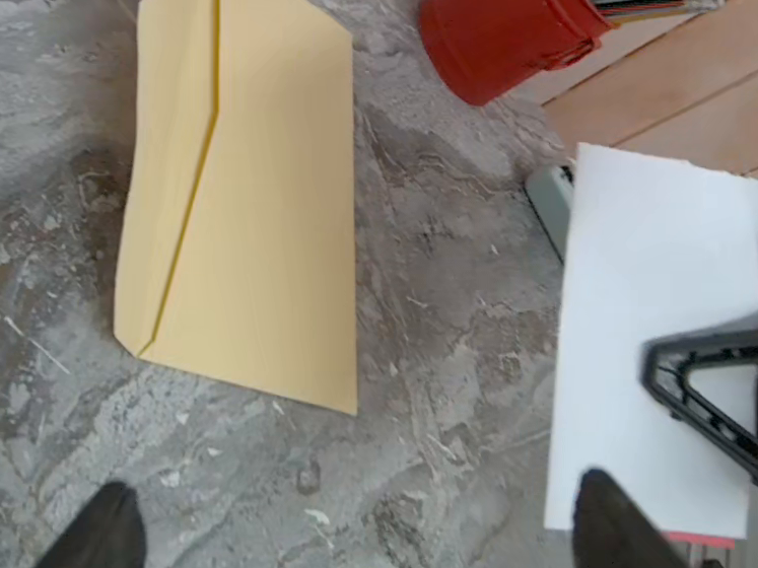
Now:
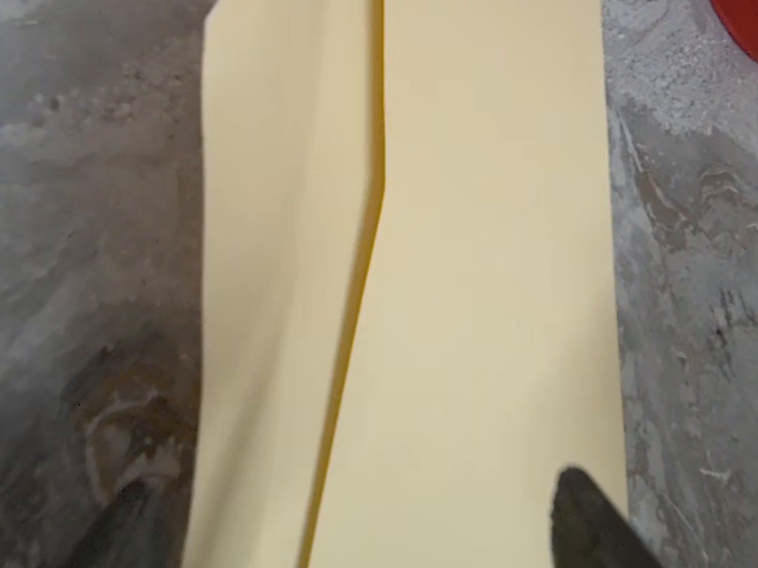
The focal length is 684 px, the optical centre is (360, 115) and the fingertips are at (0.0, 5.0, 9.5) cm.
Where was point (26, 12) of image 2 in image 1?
[50, 11]
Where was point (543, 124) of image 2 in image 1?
[311, 104]
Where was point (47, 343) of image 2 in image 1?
[62, 141]
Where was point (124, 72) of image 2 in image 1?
[92, 42]
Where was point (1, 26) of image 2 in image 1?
[40, 15]
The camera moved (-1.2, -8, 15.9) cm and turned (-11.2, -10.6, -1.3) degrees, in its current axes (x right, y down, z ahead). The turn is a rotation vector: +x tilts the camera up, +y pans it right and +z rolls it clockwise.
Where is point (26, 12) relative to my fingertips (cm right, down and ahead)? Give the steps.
Match in image 1: (50, 11)
Lens distortion: small
With the camera's turn undone = (50, 11) rotated by (11.2, 10.6, 1.3) degrees = (185, -126)
Shift in x = 185 - 26 = 159 px
Pixels from centre = 185 - 360 = -175 px
Depth = (focal length * move right - pixels from centre * move ahead) / shift = (684 * (-1.2) - (-175) * 15.9) / 159 = (-820.8 - (-2782.5)) / 159 = 1961.7 / 159 = 12.3 cm
Right of the camera ≈ -6.0 cm
Down from the camera ≈ -1.7 cm
Offset = (right, down, depth) - fingertips = (-6.0, -1.7, 12.3) - (0.0, 5.0, 9.5) = (-6.0, -6.7, 2.8) cm
Would closing now pinch that exact spot? no
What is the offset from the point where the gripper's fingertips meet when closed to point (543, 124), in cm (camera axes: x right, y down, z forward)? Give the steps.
Match in image 1: (311, 104)
Lens distortion: small
With the camera's turn undone = (311, 104) rotated by (11.2, 10.6, 1.3) degrees = (441, -32)
Shift in y = -32 - 124 = -156 px
Pixels from centre = -32 - 115 = -147 px
Depth = (focal length * move down - pixels from centre * move ahead) / shift = (684 * (-8) - (-147) * 15.9) / (-156) = (-5472 - (-2337.3)) / (-156) = -3134.7 / (-156) = 20.1 cm
Right of the camera = (x - centre x) * depth / focal length = (543 - 360) * 20.1 / 684 = 5.4 cm
Down from the camera = (y - centre y) * depth / focal length = (124 - 115) * 20.1 / 684 = 0.3 cm
Offset = (right, down, depth) - fingertips = (5.4, 0.3, 20.1) - (0.0, 5.0, 9.5) = (5.4, -4.7, 10.6) cm
Would closing now pinch that exact spot? no
